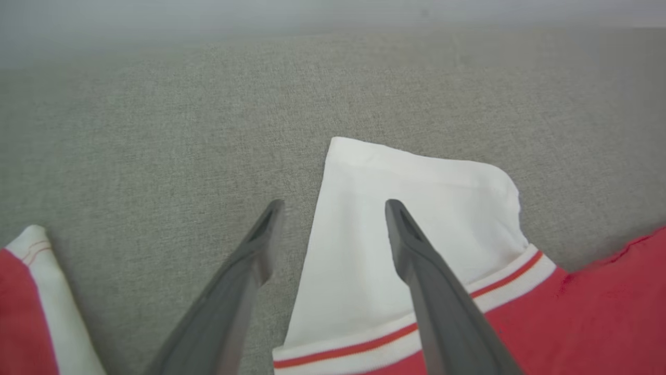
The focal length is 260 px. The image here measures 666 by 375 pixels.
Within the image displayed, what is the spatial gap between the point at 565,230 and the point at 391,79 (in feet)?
0.506

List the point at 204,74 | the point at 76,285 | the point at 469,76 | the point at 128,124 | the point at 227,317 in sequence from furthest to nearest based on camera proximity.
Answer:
the point at 469,76 > the point at 204,74 > the point at 128,124 > the point at 76,285 > the point at 227,317

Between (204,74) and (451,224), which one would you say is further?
(204,74)

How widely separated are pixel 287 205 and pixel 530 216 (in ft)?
0.498

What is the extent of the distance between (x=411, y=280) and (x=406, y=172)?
3.55 inches

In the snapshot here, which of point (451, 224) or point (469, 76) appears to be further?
point (469, 76)

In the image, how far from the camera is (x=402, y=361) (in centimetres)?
11.4

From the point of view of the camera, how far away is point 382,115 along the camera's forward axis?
173 mm

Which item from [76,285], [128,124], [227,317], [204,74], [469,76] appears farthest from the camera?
[469,76]

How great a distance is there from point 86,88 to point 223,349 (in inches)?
8.10

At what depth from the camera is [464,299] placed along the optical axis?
0.201 feet

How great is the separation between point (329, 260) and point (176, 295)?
0.077 m

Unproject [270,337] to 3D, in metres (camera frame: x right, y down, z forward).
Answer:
(-0.028, 0.076, 0.120)

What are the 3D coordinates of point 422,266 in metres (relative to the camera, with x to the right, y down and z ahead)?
(0.026, 0.025, 0.072)

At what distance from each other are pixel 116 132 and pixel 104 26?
227 millimetres

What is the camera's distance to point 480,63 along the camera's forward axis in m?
0.206

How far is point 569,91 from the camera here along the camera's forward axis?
0.671ft

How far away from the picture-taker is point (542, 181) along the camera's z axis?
16.6 centimetres

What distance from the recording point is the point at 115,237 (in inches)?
5.09

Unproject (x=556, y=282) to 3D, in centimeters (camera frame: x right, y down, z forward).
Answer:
(12.2, 5.6, 13.0)

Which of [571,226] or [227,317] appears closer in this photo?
[227,317]

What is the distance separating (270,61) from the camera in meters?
0.186

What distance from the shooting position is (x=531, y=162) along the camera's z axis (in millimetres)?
171
